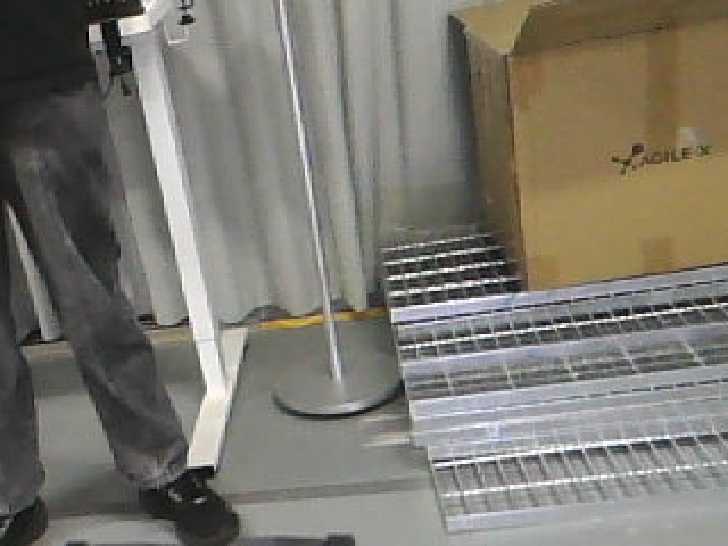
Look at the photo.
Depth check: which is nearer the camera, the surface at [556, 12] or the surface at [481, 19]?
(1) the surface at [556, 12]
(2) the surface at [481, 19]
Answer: (1)
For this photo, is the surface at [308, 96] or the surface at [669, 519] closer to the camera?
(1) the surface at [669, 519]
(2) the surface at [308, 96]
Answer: (1)
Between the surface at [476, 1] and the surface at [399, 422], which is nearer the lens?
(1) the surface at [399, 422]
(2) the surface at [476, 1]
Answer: (1)
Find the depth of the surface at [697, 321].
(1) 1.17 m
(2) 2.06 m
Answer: (2)
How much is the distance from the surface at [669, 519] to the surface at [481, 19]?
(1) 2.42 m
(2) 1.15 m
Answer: (2)
